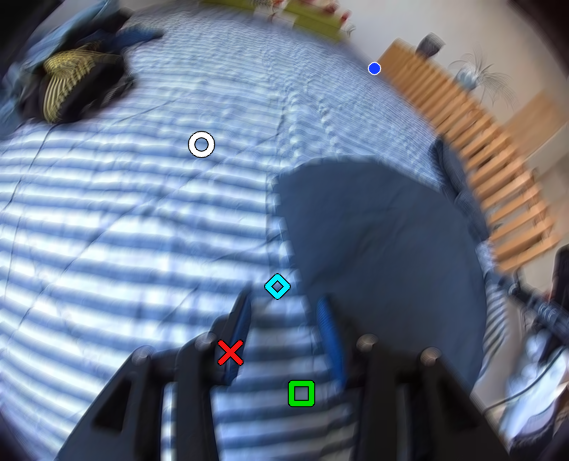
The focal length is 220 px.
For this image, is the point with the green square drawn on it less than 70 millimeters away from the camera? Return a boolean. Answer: False
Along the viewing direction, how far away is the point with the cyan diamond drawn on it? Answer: 149 millimeters
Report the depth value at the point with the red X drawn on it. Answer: 70 millimeters
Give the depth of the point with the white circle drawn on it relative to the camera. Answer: 173 millimeters
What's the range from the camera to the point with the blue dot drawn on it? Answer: 976 millimeters
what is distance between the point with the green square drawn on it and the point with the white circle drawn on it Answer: 214 millimeters
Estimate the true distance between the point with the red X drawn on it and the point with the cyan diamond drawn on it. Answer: 80 millimeters
